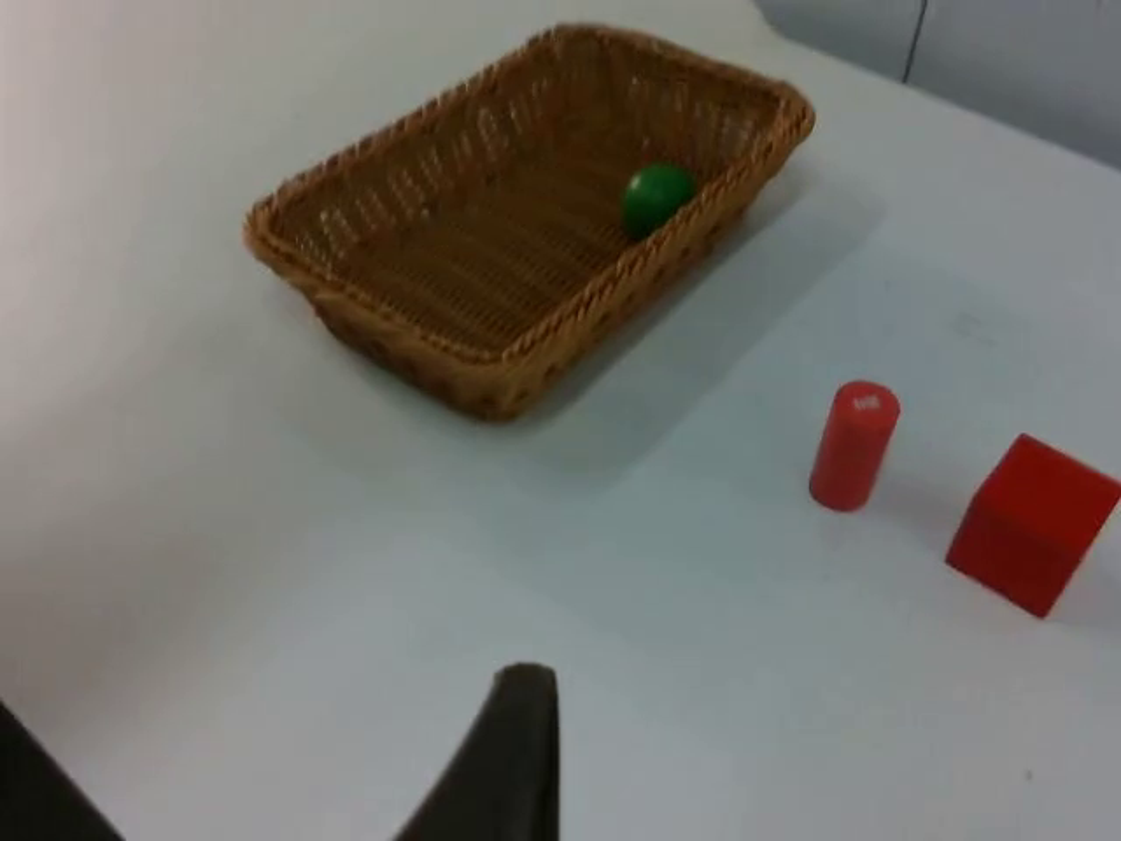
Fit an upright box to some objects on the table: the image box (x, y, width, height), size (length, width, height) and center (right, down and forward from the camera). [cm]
red cylinder: [809, 380, 91, 132]; [2.8, 2.6, 6.2]; [13.4, 1.6, 49.4] cm

